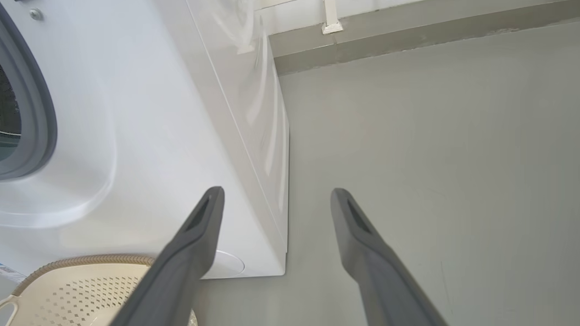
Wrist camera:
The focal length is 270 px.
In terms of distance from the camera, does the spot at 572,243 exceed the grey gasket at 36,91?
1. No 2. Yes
2.
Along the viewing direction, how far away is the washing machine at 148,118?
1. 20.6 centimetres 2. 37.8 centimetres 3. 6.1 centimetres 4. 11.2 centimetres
1.
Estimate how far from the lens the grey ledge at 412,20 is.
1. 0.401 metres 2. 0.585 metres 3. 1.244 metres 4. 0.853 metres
4.
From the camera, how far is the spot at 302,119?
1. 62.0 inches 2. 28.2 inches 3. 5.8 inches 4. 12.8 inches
2.
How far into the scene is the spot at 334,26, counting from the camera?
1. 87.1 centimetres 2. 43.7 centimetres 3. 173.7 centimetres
1.
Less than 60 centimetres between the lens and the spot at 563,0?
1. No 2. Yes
1.
